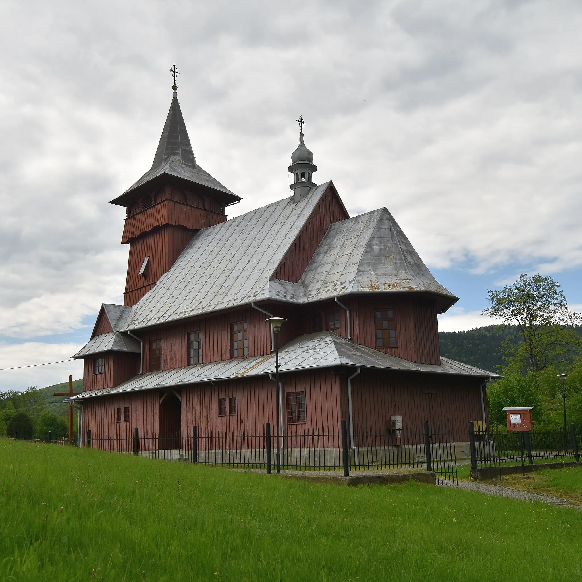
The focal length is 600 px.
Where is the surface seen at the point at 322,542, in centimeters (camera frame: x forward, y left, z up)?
(596, -32, -250)

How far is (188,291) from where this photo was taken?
26.9 m

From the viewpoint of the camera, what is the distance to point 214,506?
7.25m

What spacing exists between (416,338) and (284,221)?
862 cm

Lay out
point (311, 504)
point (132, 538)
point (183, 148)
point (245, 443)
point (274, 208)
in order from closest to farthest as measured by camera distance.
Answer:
point (132, 538) < point (311, 504) < point (245, 443) < point (274, 208) < point (183, 148)

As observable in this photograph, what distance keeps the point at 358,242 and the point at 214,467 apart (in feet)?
38.1

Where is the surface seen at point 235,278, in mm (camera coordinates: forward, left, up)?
(24875, 2291, 524)

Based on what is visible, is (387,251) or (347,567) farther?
(387,251)

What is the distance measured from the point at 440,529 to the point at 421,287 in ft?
46.8

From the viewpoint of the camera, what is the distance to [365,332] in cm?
2144

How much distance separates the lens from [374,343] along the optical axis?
21.4 m

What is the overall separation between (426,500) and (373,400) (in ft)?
28.2

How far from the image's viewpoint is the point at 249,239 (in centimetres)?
2762

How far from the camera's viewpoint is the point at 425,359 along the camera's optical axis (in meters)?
21.7

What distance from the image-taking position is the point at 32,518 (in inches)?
207

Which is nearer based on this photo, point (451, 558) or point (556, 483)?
point (451, 558)

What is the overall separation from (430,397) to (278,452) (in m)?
8.54

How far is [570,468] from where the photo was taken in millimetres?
17516

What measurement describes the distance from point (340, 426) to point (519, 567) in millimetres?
12419

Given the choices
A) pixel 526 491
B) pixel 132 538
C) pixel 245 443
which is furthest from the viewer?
pixel 245 443

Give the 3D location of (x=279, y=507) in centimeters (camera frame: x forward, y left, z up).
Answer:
(773, 15, -279)

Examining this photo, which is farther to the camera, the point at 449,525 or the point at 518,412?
the point at 518,412

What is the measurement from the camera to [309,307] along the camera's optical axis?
2303cm
